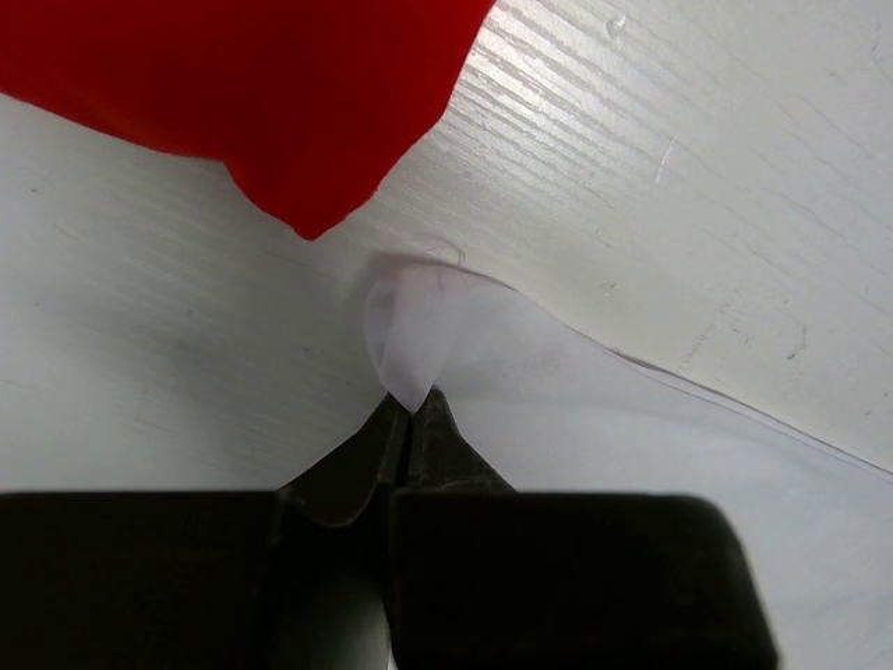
<question>Need depth of the cloth located at 563,415 from the camera. No need to be exact.</question>
<answer>Around 0.16 m</answer>
<question>Is it a move to the right to line the TCP up with the cloth located at 563,415? (yes/no)</question>
<answer>Yes</answer>
